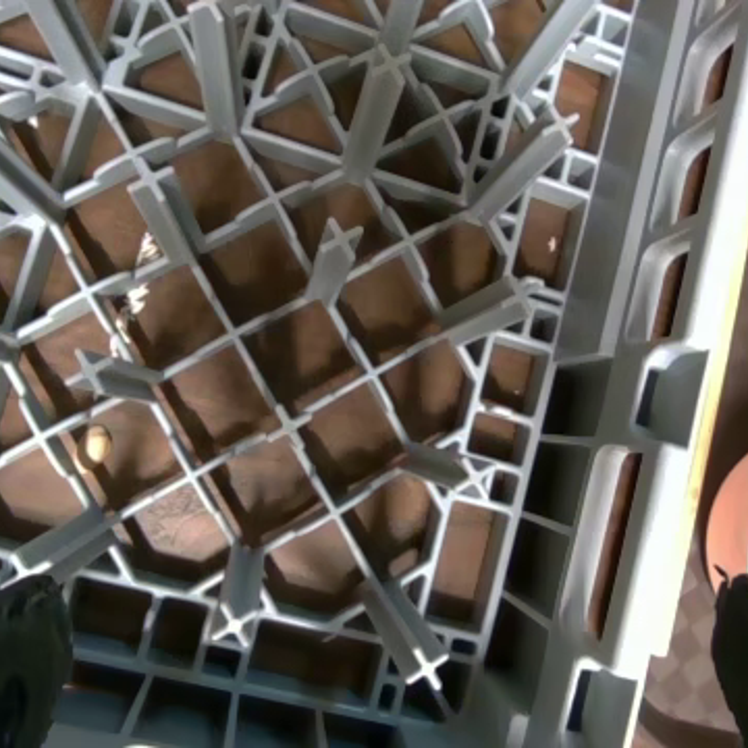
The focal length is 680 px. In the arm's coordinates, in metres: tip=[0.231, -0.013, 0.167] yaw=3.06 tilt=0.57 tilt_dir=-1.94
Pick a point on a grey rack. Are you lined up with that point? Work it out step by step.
Grey rack: pixel (539, 688)
Where the gripper would land: (301, 498)
Gap right in the image ≈ 0.076 m
Gap up in the image ≈ -0.058 m
Image right, in the arm's axes = (cos(yaw), sin(yaw)) = (cos(3.06), sin(3.06)) = (-0.997, 0.082)
Image up, in the arm's axes = (-sin(yaw), cos(yaw)) = (-0.082, -0.997)
Move = gap right × image right + gap up × image up = 0.076 × (-0.997, 0.082) + (-0.058) × (-0.082, -0.997) = (-0.071, 0.064) m
New position = tip + move = (0.231, -0.013) + (-0.071, 0.064) = (0.160, 0.051) m
Distance to move = √((-0.071)² + 0.064²) = 0.096 m
Lined up (within 0.02 m)? 0.096 ≥ 0.02, so no
